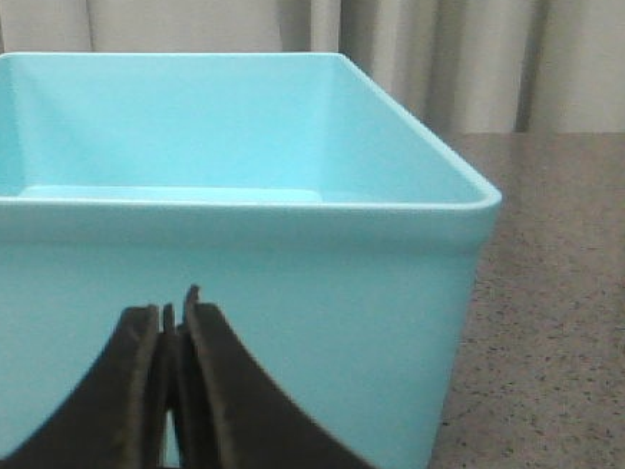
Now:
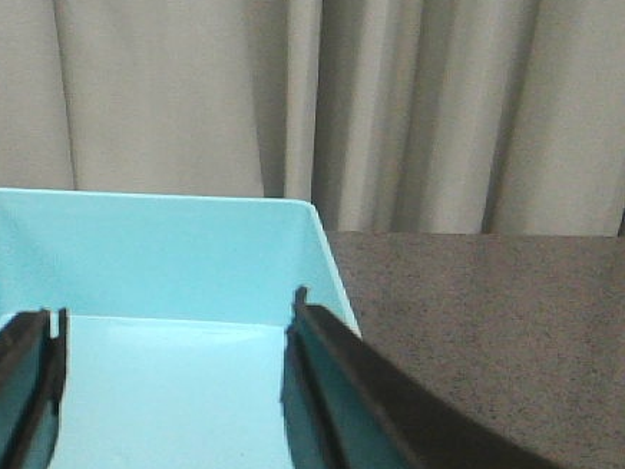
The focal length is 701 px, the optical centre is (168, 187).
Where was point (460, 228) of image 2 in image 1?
[494, 128]
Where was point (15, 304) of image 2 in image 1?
[40, 180]
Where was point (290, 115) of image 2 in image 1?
[314, 14]
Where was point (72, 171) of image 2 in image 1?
hidden
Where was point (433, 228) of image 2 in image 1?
[466, 128]
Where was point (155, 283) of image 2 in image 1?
[179, 150]
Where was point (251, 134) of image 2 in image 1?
[275, 34]
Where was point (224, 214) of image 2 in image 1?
[249, 71]
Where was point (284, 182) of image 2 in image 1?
hidden
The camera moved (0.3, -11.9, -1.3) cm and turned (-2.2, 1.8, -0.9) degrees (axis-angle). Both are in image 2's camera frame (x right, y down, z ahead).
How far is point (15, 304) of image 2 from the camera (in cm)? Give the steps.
Same point in image 1: (40, 180)
Lens distortion: small
Without the rotation = (40, 180) rotated by (2.2, -1.8, 0.9) degrees = (17, 151)
Shift in y = 151 − 304 = -153 px
Pixels from centre = 151 − 187 = -36 px
Depth = (focal length × move down − pixels from centre × move ahead) / shift = (701 × (-11.9) − (-36) × (-1.3)) / (-153) = (-8341.9 − 46.8) / (-153) = -8388.7 / (-153) = 54.8 cm
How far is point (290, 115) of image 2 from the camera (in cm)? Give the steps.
Same point in image 1: (314, 14)
Lens distortion: small
Without the rotation = (314, 14) rotated by (2.2, -1.8, 0.9) degrees = (295, -12)
Shift in y = -12 − 115 = -127 px
Pixels from centre = -12 − 187 = -199 px
Depth = (focal length × move down − pixels from centre × move ahead) / shift = (701 × (-11.9) − (-199) × (-1.3)) / (-127) = (-8341.9 − 258.7) / (-127) = -8600.6 / (-127) = 67.7 cm
